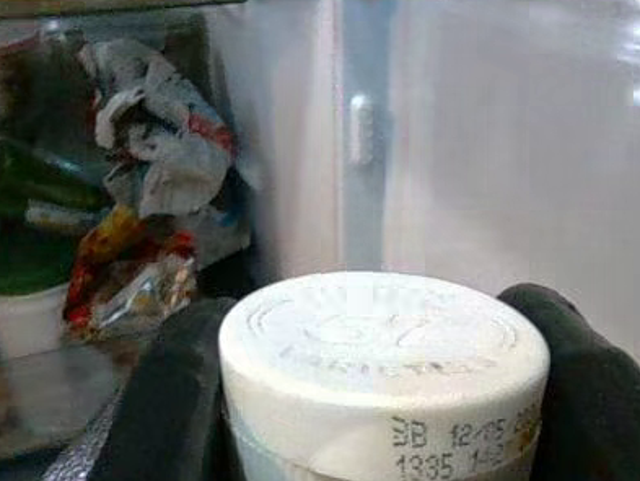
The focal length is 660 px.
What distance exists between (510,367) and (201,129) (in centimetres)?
48.9

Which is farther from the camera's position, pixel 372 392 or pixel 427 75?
pixel 427 75

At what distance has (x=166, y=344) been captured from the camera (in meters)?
0.07

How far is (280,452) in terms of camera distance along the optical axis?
6.1 cm

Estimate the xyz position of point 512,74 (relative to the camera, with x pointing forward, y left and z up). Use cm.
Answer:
(23.0, -6.6, 5.7)

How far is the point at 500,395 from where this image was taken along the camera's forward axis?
0.198 ft

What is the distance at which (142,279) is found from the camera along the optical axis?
1.765 ft

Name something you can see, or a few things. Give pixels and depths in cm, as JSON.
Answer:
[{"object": "white ribbed bottle cap", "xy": [385, 408], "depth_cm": 5.7}]

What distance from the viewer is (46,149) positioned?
1.945 ft

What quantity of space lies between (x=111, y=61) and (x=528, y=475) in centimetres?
57.2

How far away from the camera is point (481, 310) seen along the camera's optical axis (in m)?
0.08

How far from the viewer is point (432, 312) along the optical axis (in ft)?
0.26

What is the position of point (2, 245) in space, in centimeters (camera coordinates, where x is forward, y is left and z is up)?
(53.0, 25.7, -0.4)

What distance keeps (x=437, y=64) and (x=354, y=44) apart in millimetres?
62

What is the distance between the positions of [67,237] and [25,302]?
6.3 centimetres

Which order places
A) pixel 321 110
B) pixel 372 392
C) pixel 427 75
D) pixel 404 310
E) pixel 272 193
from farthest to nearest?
pixel 272 193, pixel 321 110, pixel 427 75, pixel 404 310, pixel 372 392

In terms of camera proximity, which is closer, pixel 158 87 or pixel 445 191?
pixel 445 191

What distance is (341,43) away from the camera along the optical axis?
328mm
